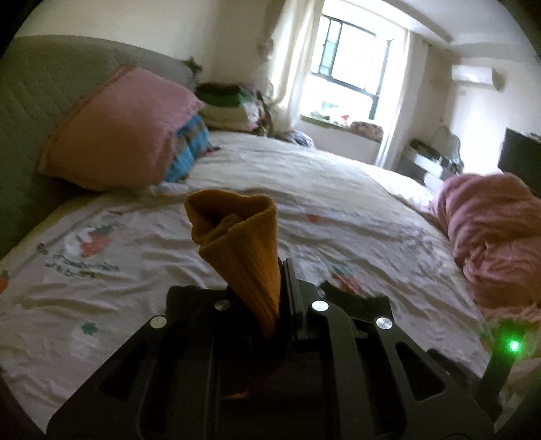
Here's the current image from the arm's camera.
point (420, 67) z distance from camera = 1790 mm
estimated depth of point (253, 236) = 76 mm
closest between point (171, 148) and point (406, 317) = Point (406, 317)
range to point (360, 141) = 2629 mm
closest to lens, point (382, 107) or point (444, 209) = Point (444, 209)
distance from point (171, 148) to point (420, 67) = 3326 mm
